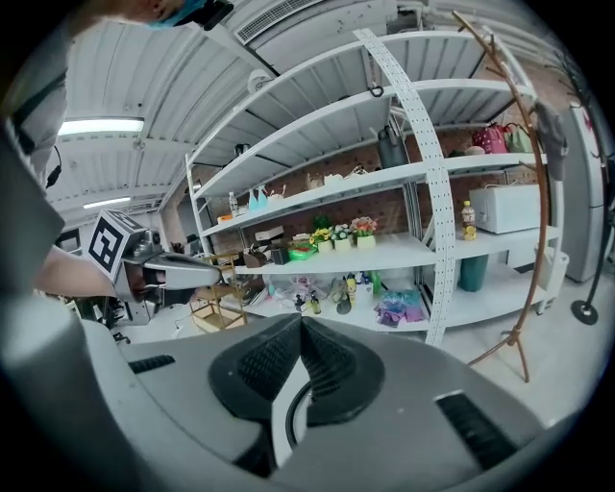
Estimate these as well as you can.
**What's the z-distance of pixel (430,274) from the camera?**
1.046 m.

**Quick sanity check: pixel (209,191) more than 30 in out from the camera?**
Yes.

